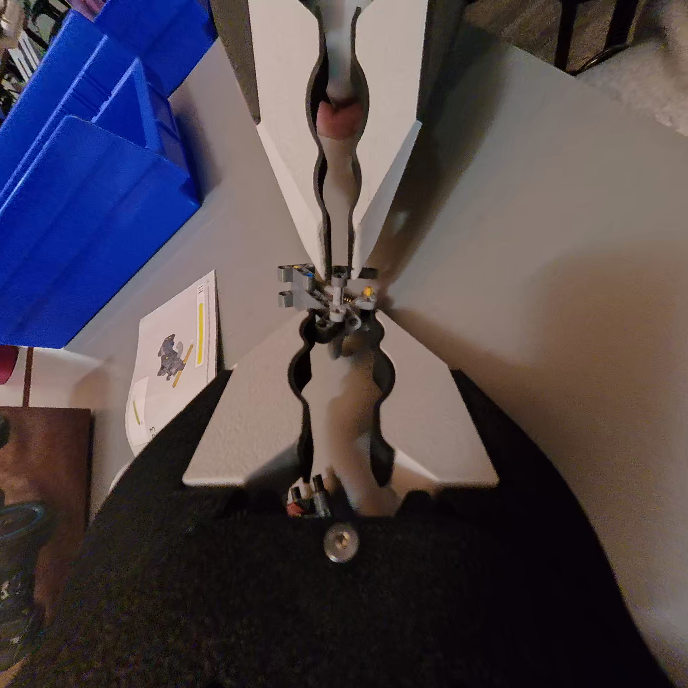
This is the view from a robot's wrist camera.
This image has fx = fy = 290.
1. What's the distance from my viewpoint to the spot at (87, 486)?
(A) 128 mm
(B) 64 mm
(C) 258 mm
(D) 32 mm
C
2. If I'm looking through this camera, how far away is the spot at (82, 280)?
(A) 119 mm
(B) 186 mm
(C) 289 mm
C
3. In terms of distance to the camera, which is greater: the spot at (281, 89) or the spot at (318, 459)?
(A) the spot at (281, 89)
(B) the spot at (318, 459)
B
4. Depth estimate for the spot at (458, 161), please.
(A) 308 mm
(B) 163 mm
B
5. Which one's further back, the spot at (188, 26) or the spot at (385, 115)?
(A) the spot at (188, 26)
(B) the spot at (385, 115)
A
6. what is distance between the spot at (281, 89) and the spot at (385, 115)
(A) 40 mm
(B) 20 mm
A
